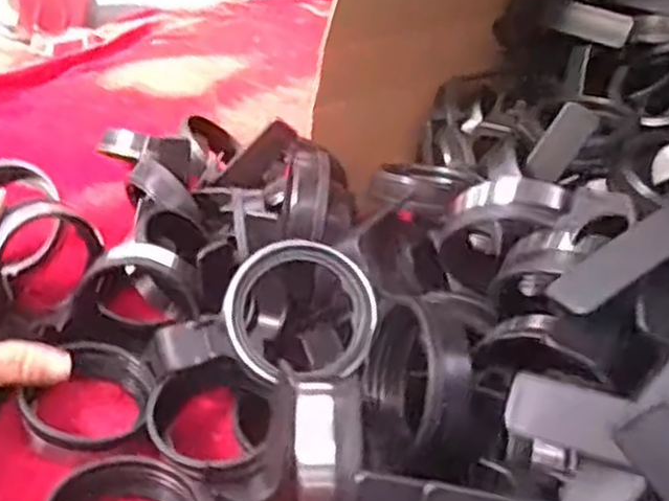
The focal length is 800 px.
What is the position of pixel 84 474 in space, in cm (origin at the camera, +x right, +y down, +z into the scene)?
(-11.4, 10.2, 34.6)

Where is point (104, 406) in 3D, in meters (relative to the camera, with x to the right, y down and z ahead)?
(-0.126, 0.085, 0.416)

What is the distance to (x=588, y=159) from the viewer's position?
0.518 meters

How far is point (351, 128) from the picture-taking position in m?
0.585

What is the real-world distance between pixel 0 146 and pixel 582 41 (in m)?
0.455

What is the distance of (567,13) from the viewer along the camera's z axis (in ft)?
2.049

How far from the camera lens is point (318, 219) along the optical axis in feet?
1.470

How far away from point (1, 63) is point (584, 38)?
530 millimetres

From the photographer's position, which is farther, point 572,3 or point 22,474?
point 572,3

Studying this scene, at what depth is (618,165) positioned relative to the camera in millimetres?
520

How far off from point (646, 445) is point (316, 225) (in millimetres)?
221

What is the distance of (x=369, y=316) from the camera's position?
0.386 m

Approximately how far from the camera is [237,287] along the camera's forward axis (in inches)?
14.85

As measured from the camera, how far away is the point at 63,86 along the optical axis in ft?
2.435

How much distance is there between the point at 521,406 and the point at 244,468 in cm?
13.5

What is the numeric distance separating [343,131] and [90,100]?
0.291 metres

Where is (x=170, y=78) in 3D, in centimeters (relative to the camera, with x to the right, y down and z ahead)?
(-17.1, -17.6, 81.4)

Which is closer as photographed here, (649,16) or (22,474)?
(22,474)

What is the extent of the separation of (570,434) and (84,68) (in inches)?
25.46

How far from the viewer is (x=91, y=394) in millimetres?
420
